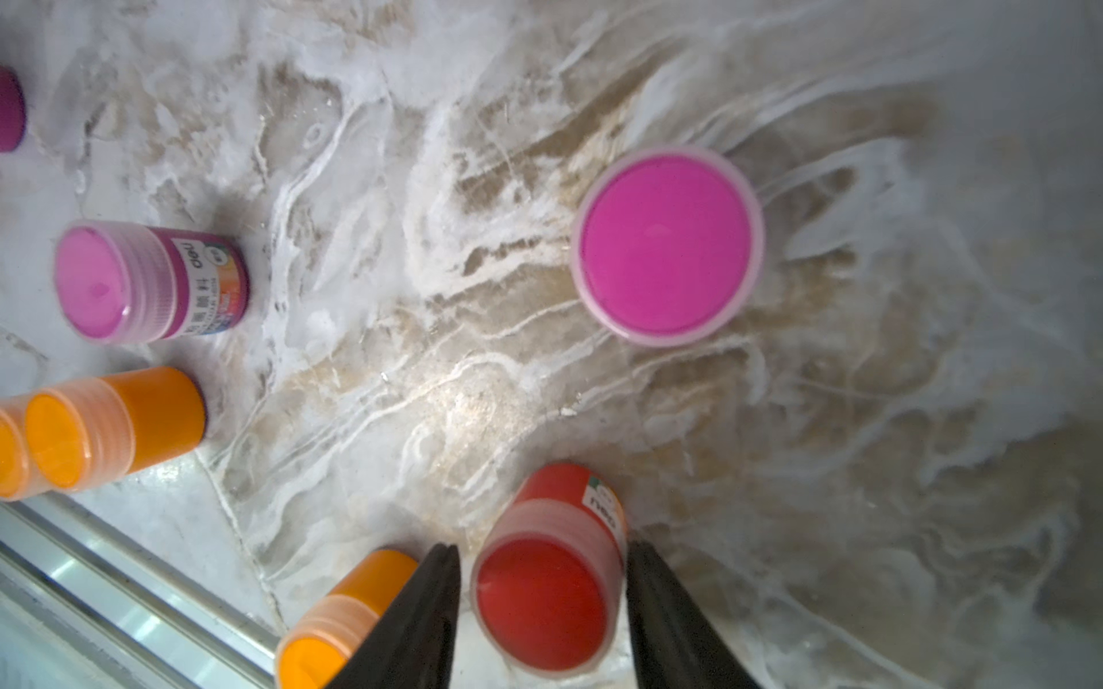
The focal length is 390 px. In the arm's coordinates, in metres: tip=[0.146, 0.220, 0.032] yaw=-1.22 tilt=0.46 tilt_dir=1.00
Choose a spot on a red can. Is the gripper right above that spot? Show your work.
Red can: pixel (543, 610)
Going straight down, the gripper lands at: (545, 562)
Error right in the image ≈ 0.003 m
Error up in the image ≈ 0.000 m
Image right, in the arm's axes = (cos(yaw), sin(yaw)) = (cos(-1.22), sin(-1.22)) = (0.344, -0.939)
Image up, in the arm's axes = (-sin(yaw), cos(yaw)) = (0.939, 0.344)
Move = error right · image right + error up · image up = 0.003 · (0.344, -0.939) + 0.000 · (0.939, 0.344) = (0.001, -0.003) m
Target = tip + move = (0.146, 0.220) + (0.001, -0.003) = (0.147, 0.217) m
Length of the move = √(0.001² + (-0.003)²) = 0.003 m
Lined up (within 0.02 m)? 0.003 < 0.02, so yes
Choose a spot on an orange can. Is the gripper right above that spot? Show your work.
Orange can: pixel (339, 620)
Going straight down, the gripper lands at: (545, 562)
Error right in the image ≈ -0.057 m
Error up in the image ≈ -0.022 m
Image right, in the arm's axes = (cos(yaw), sin(yaw)) = (cos(-1.22), sin(-1.22)) = (0.344, -0.939)
Image up, in the arm's axes = (-sin(yaw), cos(yaw)) = (0.939, 0.344)
Move = error right · image right + error up · image up = -0.057 · (0.344, -0.939) + (-0.022) · (0.939, 0.344) = (-0.040, 0.046) m
Target = tip + move = (0.146, 0.220) + (-0.040, 0.046) = (0.106, 0.266) m
Length of the move = √((-0.040)² + 0.046²) = 0.061 m
Lined up (within 0.02 m)? 0.061 ≥ 0.02, so no
